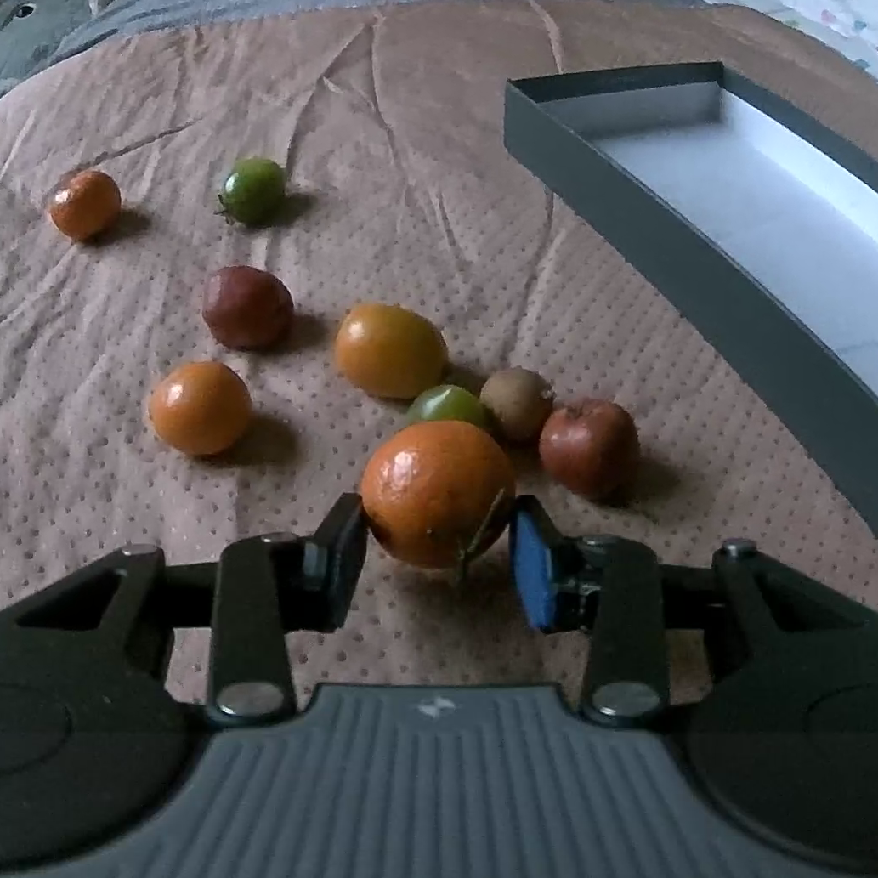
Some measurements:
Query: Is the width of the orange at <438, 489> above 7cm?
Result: no
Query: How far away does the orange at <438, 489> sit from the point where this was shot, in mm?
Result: 140mm
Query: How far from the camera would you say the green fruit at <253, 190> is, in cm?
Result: 29.9cm
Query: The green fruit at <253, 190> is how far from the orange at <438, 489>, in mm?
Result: 216mm
